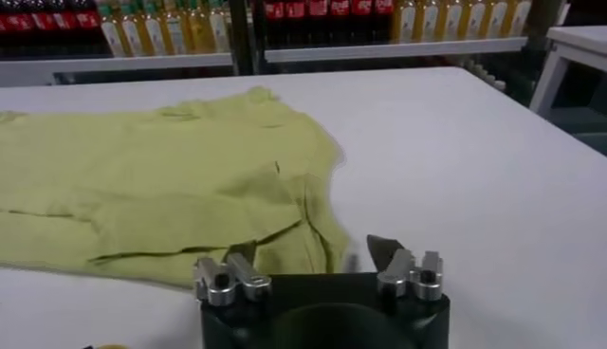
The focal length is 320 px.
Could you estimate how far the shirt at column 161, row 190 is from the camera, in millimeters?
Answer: About 323 millimeters
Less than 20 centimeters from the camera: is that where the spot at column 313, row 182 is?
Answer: Nope
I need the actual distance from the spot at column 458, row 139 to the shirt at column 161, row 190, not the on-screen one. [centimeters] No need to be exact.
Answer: About 35 centimeters
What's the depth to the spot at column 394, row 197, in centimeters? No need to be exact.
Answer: About 31 centimeters
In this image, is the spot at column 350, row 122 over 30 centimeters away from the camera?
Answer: Yep
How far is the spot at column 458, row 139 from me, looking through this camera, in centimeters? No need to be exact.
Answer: About 39 centimeters
